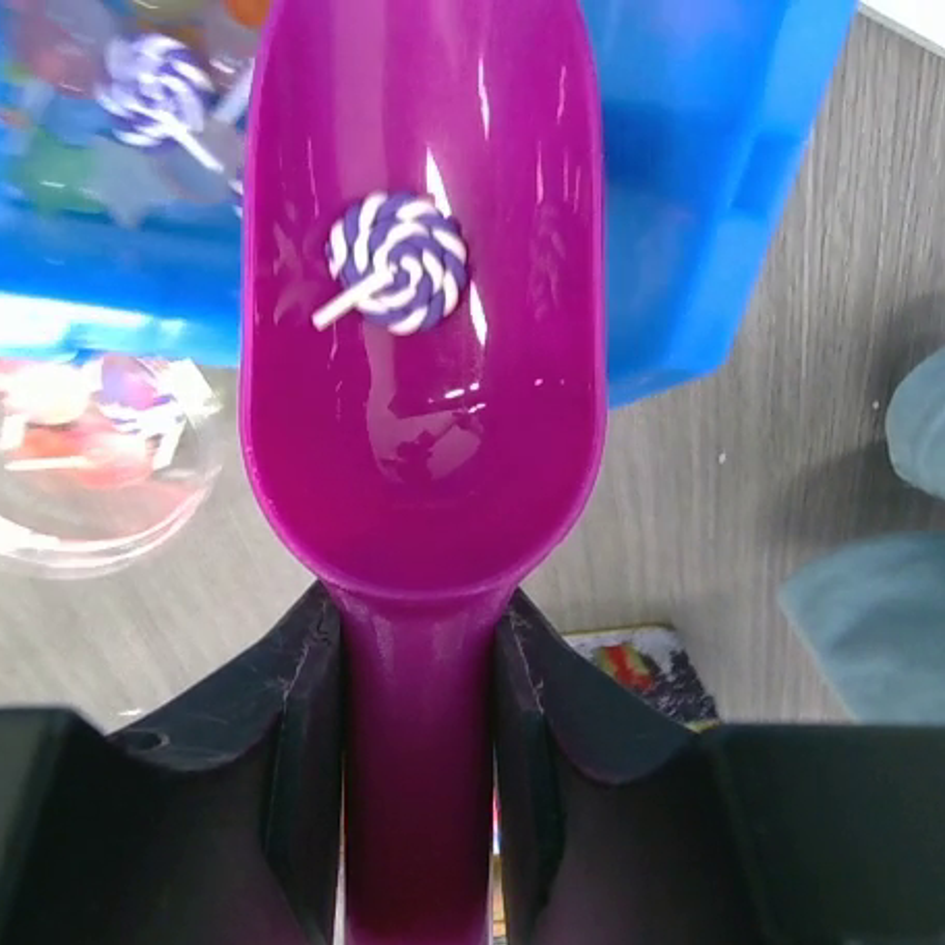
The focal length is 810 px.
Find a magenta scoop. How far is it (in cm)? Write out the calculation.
Pixel: (419, 477)
Endpoints: (258, 497), (587, 497)
Span in the image = 587 - 258 = 329 px
Physical span ≈ 4.9 cm
Depth = focal length * physical span / span in the image = 810 * 4.9 / 329 = 12.1 cm
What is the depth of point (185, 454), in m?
0.293
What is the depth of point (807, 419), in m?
0.322
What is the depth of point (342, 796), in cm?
11.5
